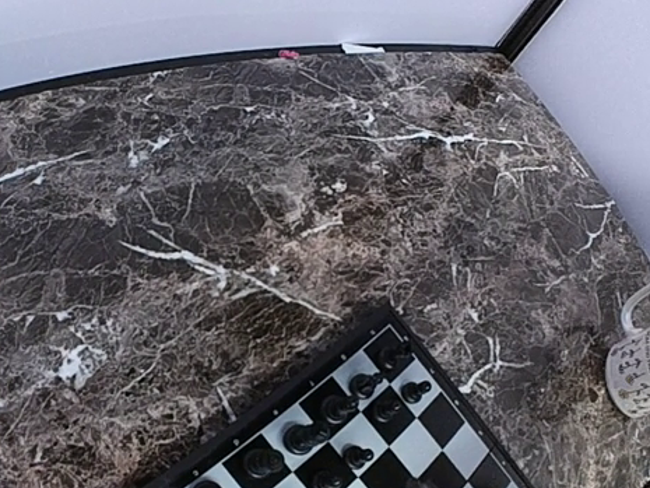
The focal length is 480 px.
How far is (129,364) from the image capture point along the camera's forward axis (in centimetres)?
28.2

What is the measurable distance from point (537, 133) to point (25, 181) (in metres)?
0.621

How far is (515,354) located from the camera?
0.408 m

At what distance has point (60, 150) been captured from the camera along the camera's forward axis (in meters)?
0.336

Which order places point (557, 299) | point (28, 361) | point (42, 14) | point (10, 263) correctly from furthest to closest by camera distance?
point (557, 299) → point (42, 14) → point (10, 263) → point (28, 361)

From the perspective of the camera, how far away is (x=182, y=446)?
270 mm

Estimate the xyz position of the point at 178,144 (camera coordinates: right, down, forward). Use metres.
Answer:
(-0.121, -0.083, 0.381)

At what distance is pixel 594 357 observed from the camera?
0.451 metres

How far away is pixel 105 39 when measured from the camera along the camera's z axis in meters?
0.384

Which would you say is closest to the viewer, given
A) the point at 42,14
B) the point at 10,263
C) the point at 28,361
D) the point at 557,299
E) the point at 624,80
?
the point at 28,361

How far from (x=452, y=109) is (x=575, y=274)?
243 millimetres

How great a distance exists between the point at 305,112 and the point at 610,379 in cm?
41.7

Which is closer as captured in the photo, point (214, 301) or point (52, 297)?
point (52, 297)

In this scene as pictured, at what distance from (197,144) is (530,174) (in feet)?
1.317

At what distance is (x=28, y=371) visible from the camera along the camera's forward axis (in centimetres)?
25.2

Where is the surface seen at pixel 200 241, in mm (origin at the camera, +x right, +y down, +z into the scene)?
(-91, -2, 345)

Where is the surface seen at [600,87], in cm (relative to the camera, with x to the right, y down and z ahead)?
(44.9, -25.2, 66.5)

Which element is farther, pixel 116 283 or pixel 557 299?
pixel 557 299

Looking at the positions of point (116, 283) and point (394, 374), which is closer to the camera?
point (116, 283)

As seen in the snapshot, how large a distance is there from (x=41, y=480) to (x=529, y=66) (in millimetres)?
882

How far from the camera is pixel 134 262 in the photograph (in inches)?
12.49

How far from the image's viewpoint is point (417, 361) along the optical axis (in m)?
0.346

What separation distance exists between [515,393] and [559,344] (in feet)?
0.294
